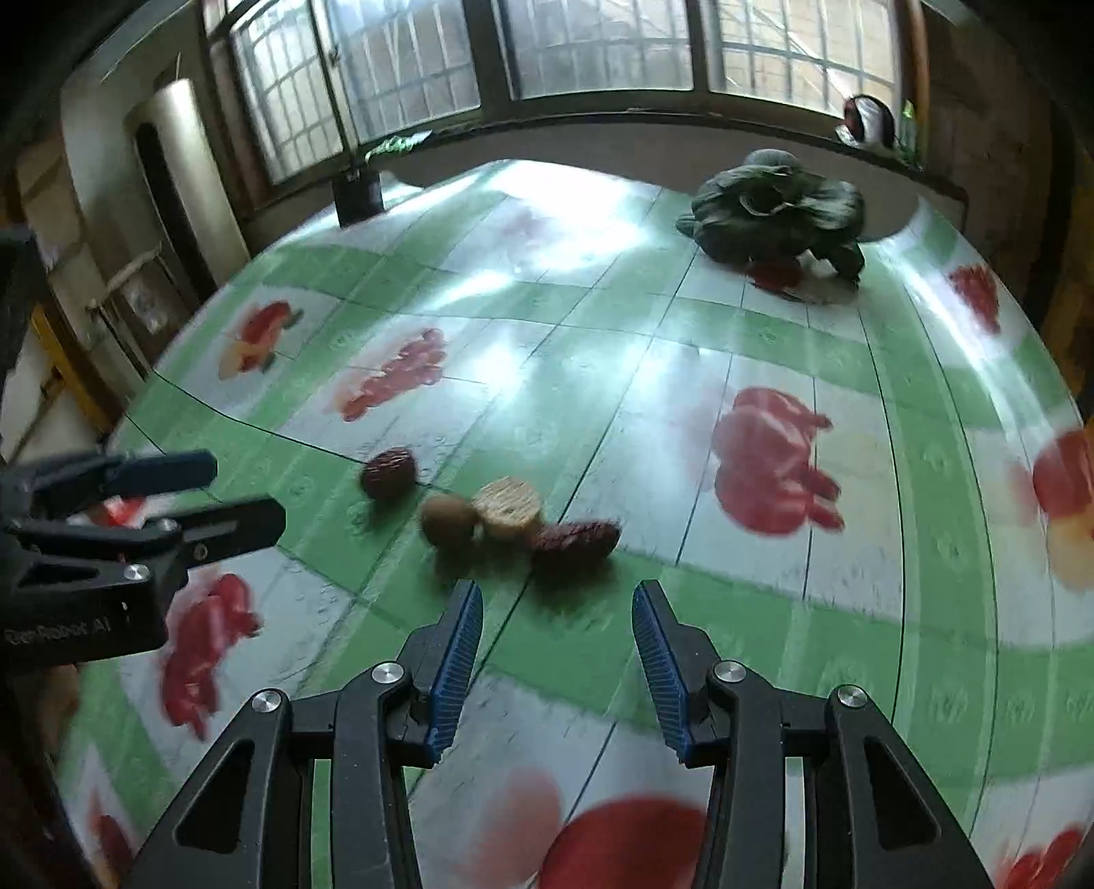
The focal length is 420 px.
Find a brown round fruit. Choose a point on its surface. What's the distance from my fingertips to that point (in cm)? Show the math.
Where the fingertips would meet: pixel (554, 602), depth ≈ 12.9 cm
Brown round fruit: pixel (389, 476), depth ≈ 17.2 cm
Forward = object depth - fingertip depth = 17.2 - 12.9 = 4.3 cm
Right of the fingertips ≈ -7.0 cm
Down from the fingertips ≈ -4.0 cm
Straight-line distance = √(forward² + right² + down²) = √(4.3² + (-7.0)² + (-4.0)²) = 9.1 cm
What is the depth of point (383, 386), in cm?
23.8
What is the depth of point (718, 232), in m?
0.284
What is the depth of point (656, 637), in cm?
9.3
